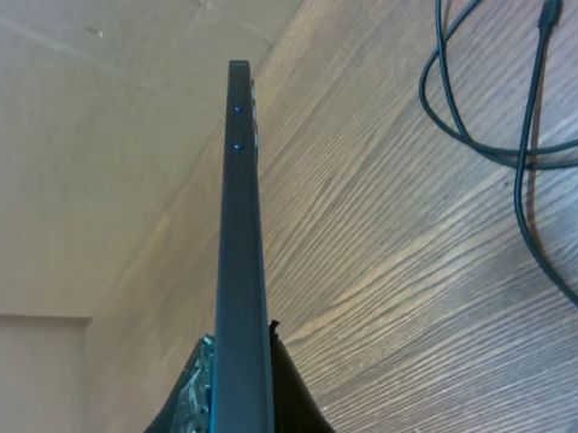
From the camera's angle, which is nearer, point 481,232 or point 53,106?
point 481,232

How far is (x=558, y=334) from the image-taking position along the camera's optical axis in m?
0.276

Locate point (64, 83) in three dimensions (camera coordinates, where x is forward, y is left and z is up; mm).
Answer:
(514, 313, 186)

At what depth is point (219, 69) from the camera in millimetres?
582

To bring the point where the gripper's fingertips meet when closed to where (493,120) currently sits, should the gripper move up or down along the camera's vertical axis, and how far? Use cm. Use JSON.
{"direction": "up", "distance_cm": 11.2}

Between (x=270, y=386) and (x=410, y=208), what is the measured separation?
0.327m

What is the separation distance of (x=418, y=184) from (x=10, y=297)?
2.891ft

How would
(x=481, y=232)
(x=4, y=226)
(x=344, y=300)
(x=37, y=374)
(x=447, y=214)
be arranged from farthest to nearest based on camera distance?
1. (x=37, y=374)
2. (x=4, y=226)
3. (x=344, y=300)
4. (x=447, y=214)
5. (x=481, y=232)

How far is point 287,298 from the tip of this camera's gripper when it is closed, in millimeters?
377

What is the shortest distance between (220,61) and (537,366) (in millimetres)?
519

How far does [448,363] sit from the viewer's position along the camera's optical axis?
0.322 metres

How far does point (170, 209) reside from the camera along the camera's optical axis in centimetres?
73.7

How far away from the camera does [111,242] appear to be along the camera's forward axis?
0.783 metres

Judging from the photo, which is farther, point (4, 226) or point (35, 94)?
point (4, 226)

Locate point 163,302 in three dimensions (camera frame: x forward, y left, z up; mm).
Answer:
(696, 230, -157)

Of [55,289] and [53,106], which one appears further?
[55,289]

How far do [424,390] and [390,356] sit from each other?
3.8cm

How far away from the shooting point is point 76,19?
0.463m

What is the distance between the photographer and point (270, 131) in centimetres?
54.8

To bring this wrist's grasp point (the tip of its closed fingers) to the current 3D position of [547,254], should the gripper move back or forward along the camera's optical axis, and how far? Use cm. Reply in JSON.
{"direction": "forward", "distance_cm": 19.4}

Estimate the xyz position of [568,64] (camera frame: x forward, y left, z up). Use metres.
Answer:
(0.299, -0.201, 0.110)

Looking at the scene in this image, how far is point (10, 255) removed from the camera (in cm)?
71.6

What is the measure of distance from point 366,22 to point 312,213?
226mm

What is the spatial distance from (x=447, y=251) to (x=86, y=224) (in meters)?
0.649

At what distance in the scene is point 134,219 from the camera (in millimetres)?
757

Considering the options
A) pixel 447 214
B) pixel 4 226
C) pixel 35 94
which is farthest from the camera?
pixel 4 226

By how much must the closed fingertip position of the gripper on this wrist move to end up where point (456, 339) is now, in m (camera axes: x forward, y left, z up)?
(0.225, -0.140, -0.063)
